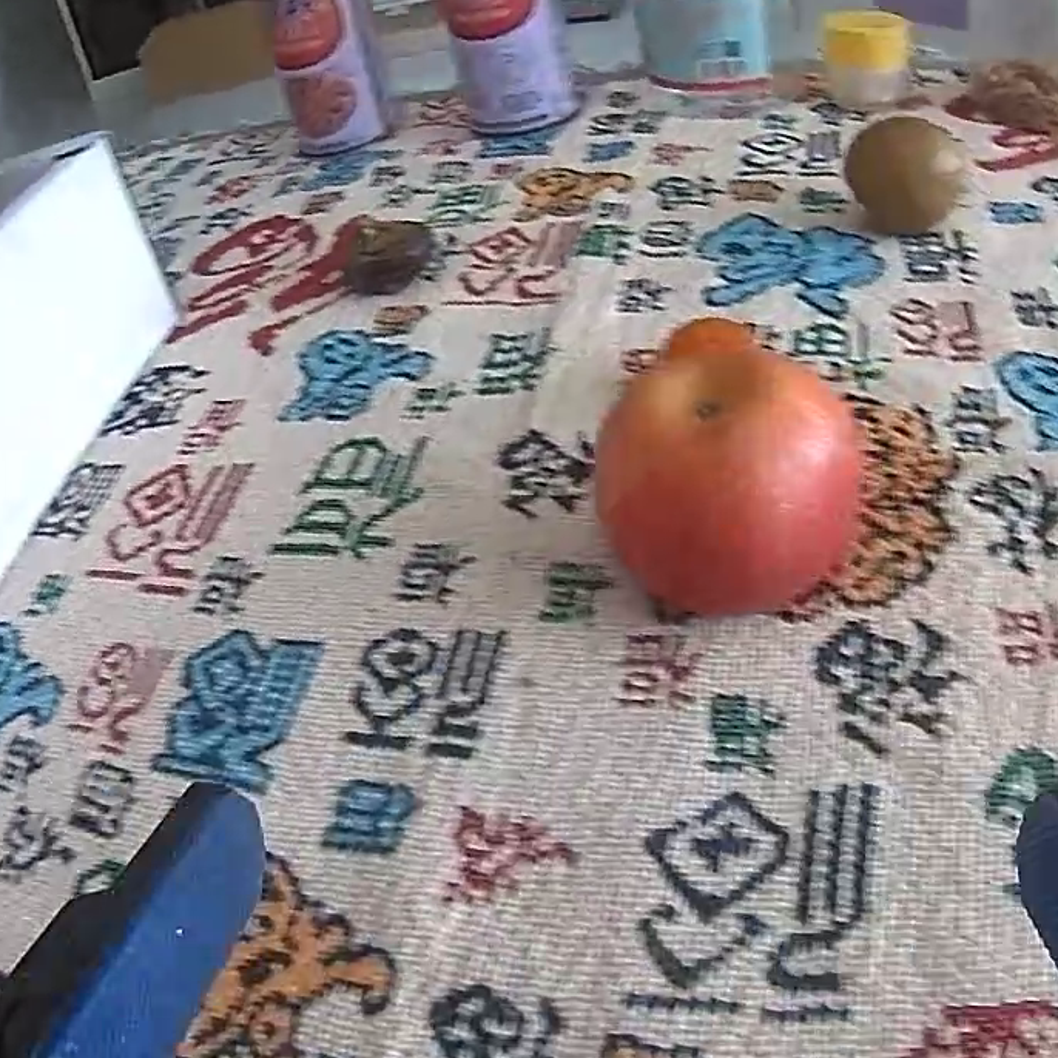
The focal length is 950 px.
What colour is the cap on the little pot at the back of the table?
The cap is yellow.
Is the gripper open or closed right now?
The gripper is open.
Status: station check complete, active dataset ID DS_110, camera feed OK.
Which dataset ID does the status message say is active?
DS_110
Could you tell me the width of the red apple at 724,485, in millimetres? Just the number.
69
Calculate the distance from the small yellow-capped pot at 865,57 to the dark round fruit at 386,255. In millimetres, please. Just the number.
268
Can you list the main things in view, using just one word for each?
Fruit, canisters, pot, tablecloth, gripper
